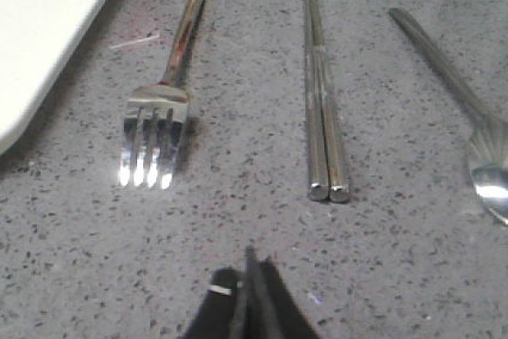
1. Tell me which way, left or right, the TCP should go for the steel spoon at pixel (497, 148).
Right.
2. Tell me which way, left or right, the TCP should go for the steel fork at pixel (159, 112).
Left.
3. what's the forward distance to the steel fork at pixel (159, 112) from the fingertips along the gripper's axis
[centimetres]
About 12cm.
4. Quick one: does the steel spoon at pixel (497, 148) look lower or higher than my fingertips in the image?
Higher.
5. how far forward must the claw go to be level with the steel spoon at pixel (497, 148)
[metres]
About 0.13m.
